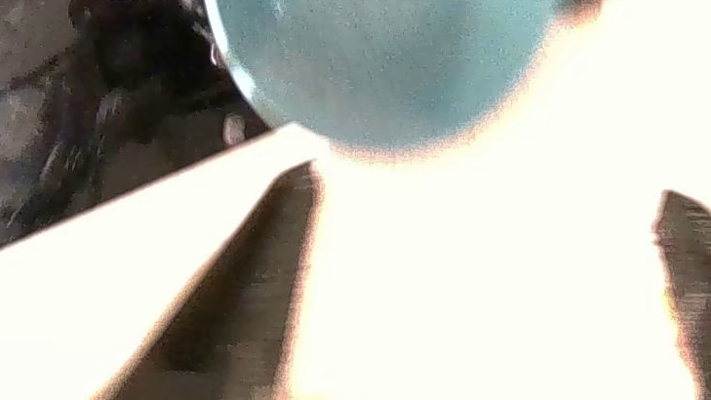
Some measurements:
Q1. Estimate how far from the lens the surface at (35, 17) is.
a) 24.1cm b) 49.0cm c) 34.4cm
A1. a

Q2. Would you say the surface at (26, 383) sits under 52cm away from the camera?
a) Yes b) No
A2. a

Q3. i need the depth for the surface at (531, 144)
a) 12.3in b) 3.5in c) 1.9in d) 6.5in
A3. a

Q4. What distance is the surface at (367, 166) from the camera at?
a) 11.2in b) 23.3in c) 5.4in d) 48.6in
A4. a

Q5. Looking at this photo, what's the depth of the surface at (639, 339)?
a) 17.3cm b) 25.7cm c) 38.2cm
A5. c

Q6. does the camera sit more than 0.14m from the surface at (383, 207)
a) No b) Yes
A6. b

